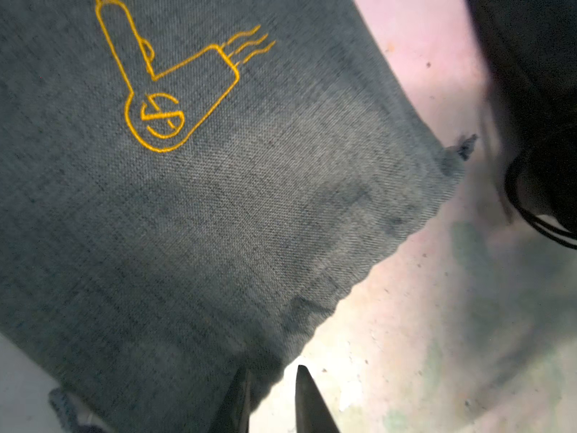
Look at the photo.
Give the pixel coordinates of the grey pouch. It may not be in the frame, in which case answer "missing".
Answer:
x=195, y=224
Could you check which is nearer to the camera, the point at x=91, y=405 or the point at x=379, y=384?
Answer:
The point at x=91, y=405.
